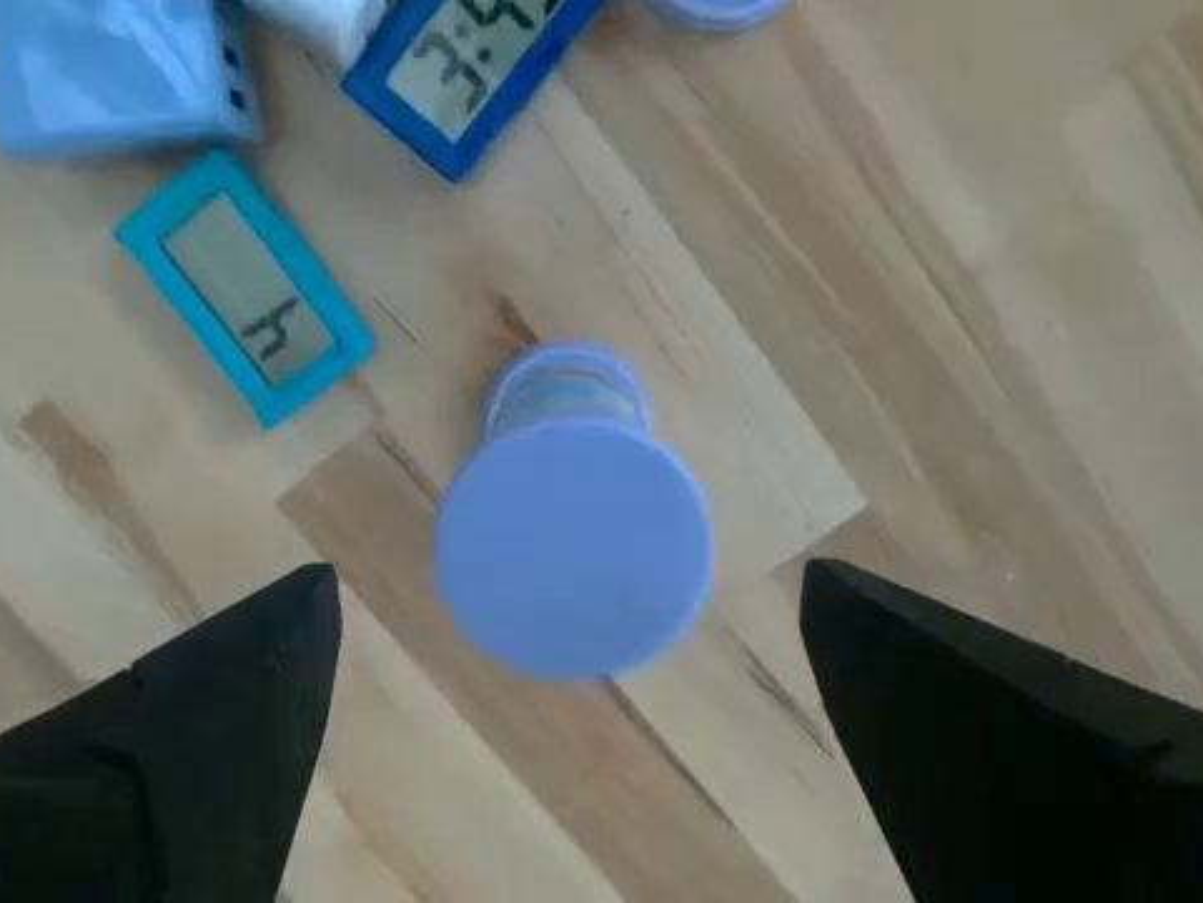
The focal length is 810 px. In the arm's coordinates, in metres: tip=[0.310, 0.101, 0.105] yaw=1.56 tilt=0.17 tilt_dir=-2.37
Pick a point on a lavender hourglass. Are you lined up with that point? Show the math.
Lavender hourglass: pixel (572, 540)
Spot straight below the gripper: (589, 547)
Error right in the image ≈ -0.003 m
Error up in the image ≈ 0.001 m
Image right, in the arm's axes = (cos(yaw), sin(yaw)) = (cos(1.56), sin(1.56)) = (0.011, 1.000)
Image up, in the arm's axes = (-sin(yaw), cos(yaw)) = (-1.000, 0.011)
Move = error right × image right + error up × image up = -0.003 × (0.011, 1.000) + 0.001 × (-1.000, 0.011) = (-0.001, -0.003) m
New position = tip + move = (0.310, 0.101) + (-0.001, -0.003) = (0.309, 0.098) m
Distance to move = √((-0.001)² + (-0.003)²) = 0.003 m
Lined up (within 0.02 m)? 0.003 < 0.02, so yes
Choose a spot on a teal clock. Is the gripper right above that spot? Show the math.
Teal clock: pixel (244, 282)
Spot straight below the gripper: (589, 547)
Error right in the image ≈ -0.090 m
Error up in the image ≈ 0.037 m
Image right, in the arm's axes = (cos(yaw), sin(yaw)) = (cos(1.56), sin(1.56)) = (0.011, 1.000)
Image up, in the arm's axes = (-sin(yaw), cos(yaw)) = (-1.000, 0.011)
Move = error right × image right + error up × image up = -0.090 × (0.011, 1.000) + 0.037 × (-1.000, 0.011) = (-0.038, -0.090) m
New position = tip + move = (0.310, 0.101) + (-0.038, -0.090) = (0.272, 0.011) m
Distance to move = √((-0.038)² + (-0.090)²) = 0.098 m
Lined up (within 0.02 m)? 0.098 ≥ 0.02, so no
